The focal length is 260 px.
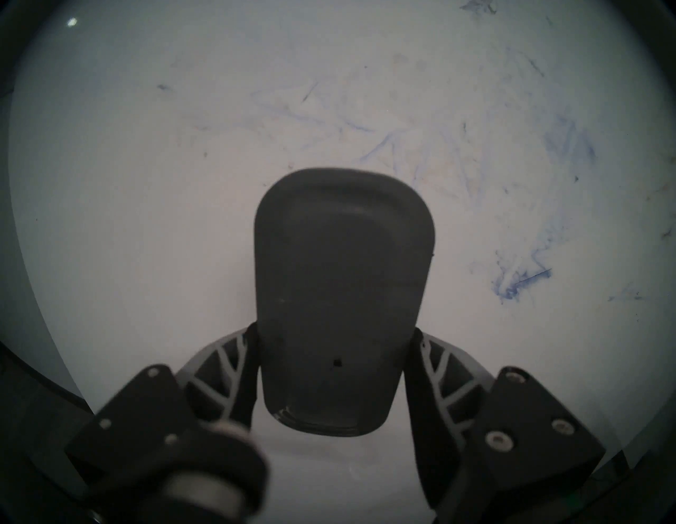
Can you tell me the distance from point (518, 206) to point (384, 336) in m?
0.111

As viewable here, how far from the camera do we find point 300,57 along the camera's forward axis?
0.343ft

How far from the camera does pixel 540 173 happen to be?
12.6cm

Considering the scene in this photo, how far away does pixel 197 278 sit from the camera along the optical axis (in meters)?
0.161

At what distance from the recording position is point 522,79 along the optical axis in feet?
0.341

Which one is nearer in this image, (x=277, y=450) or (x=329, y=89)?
(x=329, y=89)

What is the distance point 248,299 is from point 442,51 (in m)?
0.174

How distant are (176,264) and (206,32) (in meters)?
0.130

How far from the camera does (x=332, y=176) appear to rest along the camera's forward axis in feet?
0.259

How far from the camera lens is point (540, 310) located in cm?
17.1

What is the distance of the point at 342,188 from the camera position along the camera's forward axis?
0.079 meters

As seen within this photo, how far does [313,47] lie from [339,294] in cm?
10.8

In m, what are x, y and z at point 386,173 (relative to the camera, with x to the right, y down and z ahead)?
(0.026, -0.044, 0.129)

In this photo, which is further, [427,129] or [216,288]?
[216,288]

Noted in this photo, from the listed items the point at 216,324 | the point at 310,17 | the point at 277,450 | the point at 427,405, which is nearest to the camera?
the point at 427,405

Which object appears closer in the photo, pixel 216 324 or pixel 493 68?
pixel 493 68

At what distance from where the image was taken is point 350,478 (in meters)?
0.302

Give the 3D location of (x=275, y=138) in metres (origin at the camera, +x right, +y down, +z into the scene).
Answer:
(-0.029, -0.060, 0.122)

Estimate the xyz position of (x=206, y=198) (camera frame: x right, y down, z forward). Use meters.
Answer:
(-0.071, -0.034, 0.136)

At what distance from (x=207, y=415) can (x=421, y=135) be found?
0.466ft

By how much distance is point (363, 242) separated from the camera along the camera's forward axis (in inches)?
3.28

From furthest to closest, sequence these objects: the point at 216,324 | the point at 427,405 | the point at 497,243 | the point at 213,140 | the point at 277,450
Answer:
the point at 277,450, the point at 216,324, the point at 497,243, the point at 213,140, the point at 427,405

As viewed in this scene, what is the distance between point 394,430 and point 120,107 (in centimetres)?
33.4
